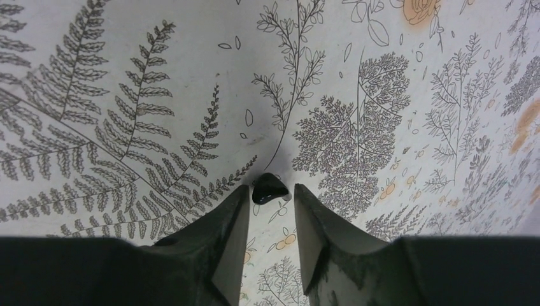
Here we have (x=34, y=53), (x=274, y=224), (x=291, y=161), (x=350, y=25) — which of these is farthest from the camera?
(x=274, y=224)

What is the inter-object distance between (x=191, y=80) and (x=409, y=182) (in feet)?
0.679

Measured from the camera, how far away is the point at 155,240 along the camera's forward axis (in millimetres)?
139

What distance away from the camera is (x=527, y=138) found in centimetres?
32.6

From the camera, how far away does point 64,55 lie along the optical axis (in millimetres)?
85

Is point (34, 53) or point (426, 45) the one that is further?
point (426, 45)

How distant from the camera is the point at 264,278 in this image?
20.7 cm

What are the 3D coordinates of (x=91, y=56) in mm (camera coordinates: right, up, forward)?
(-59, 32, 89)

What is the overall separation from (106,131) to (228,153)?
0.171 ft

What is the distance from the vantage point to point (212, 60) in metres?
0.108

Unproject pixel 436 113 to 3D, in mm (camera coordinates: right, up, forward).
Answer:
(122, 31, 203)

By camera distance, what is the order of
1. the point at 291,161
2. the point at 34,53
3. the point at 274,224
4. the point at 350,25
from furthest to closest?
1. the point at 274,224
2. the point at 291,161
3. the point at 350,25
4. the point at 34,53

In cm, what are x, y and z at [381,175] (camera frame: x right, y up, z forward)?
(8.3, -1.5, 21.0)

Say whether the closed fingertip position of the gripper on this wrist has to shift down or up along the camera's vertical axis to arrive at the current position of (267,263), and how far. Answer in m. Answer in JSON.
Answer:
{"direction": "down", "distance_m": 0.059}

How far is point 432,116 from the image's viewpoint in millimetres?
203

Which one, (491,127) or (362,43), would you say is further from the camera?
(491,127)

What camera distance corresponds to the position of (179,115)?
0.112m

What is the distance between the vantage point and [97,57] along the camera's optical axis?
90 millimetres

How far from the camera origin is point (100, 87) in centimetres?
9.4

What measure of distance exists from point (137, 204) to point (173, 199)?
0.051 feet

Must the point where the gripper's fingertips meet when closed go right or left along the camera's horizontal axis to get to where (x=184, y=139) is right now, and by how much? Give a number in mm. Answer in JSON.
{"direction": "left", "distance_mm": 37}

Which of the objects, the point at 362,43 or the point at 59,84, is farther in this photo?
the point at 362,43

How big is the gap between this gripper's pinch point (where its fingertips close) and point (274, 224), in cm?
3.8

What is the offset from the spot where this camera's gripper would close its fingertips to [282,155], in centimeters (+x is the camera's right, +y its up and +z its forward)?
(0.6, 1.8, 0.2)

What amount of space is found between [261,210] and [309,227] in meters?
0.083

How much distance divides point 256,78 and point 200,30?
0.100 ft
